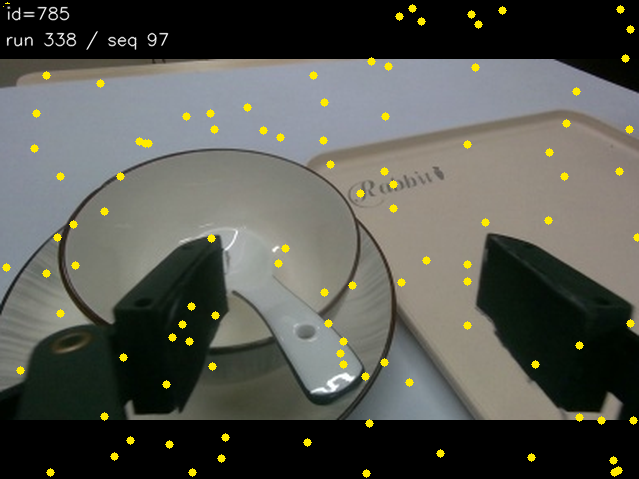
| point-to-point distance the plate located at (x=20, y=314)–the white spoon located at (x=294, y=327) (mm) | 129 |
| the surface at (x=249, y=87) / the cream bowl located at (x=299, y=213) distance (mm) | 282 |
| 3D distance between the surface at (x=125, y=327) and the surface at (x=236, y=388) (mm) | 114 |
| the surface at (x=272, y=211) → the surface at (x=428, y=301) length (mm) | 107 |
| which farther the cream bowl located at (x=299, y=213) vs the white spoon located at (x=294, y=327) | cream bowl |
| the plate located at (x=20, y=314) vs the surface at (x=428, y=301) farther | surface at (x=428, y=301) |
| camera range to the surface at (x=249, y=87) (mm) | 403 |
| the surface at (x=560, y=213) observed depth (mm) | 291 |
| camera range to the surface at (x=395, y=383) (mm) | 181 |
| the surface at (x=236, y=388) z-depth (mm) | 165 |
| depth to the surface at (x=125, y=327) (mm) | 64 |
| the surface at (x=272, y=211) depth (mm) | 190 |
